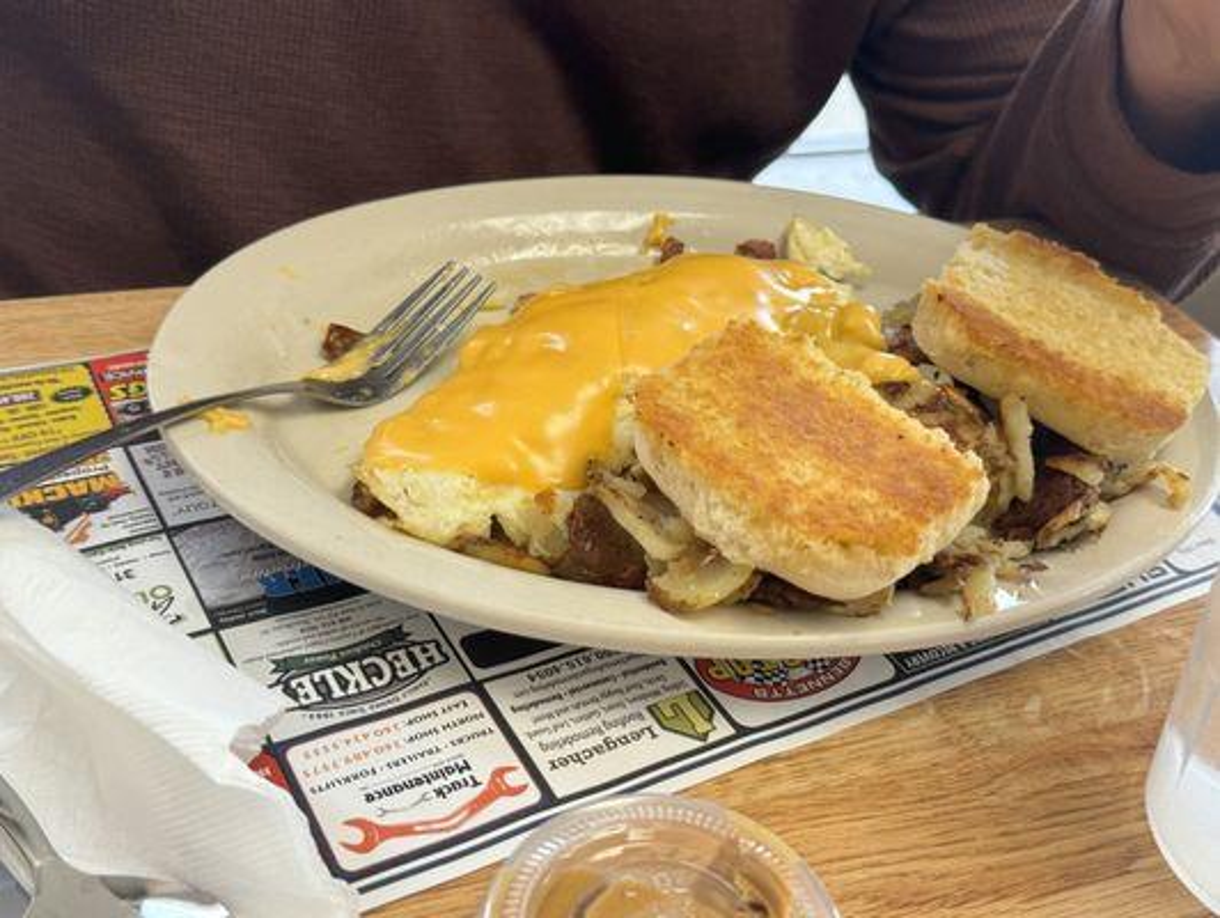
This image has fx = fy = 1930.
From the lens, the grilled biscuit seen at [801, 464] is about 47.6 cm away.
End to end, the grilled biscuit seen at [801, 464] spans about 8.7 cm.
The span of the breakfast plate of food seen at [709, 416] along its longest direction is 29.2 cm.
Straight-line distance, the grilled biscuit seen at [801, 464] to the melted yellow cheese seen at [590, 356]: 9.3 cm.
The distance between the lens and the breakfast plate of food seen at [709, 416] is 48.8 cm.
